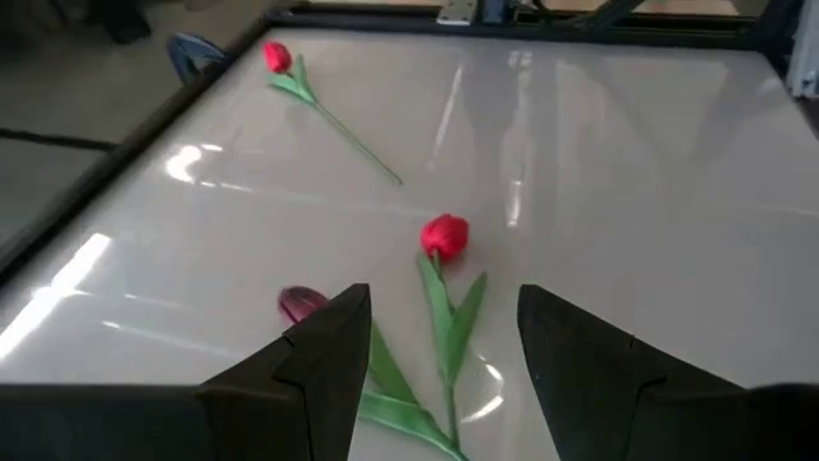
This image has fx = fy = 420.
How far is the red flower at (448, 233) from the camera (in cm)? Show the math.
True size ≈ 4.3 cm
Opposite edges: (427, 255), (463, 218)
Size in the image = √((463 − 427)² + (255 − 218)²) = 52 px
Depth = focal length × true size ÷ size in the image = 420 × 4.3 ÷ 52 = 34.7 cm
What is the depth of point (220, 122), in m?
0.510
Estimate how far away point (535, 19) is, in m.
0.614
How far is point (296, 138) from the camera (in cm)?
47.8
